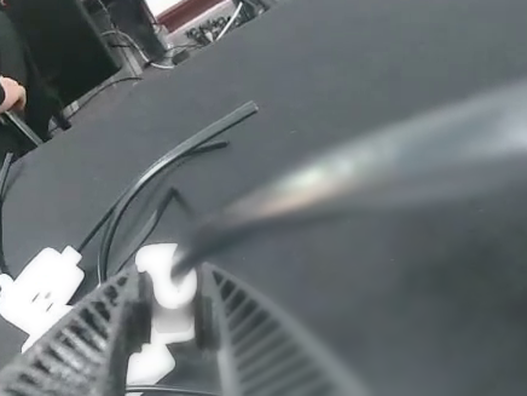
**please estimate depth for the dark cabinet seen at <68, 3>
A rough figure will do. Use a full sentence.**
The distance between the camera and the dark cabinet seen at <68, 3> comes out to 1.23 meters.

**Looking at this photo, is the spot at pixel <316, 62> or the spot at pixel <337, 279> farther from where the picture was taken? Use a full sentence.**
Of the two, the spot at pixel <316, 62> and the spot at pixel <337, 279>, the farther is the spot at pixel <316, 62>.

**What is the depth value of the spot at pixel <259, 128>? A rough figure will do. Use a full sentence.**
The camera is separated from the spot at pixel <259, 128> by 0.37 meters.

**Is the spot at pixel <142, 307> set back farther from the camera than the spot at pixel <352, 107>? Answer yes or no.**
No.

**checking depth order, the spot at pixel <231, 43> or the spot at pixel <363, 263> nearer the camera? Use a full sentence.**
Looking at the spot at pixel <231, 43> and the spot at pixel <363, 263>, what sits nearer the lens is the spot at pixel <363, 263>.

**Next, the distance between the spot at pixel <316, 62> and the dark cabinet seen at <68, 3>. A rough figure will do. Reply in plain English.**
Straight-line distance, the spot at pixel <316, 62> to the dark cabinet seen at <68, 3>: 1.03 meters.

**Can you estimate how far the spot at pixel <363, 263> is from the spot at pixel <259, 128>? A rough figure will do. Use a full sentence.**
In the real scene, the spot at pixel <259, 128> and the spot at pixel <363, 263> are separated by 0.13 meters, point to point.

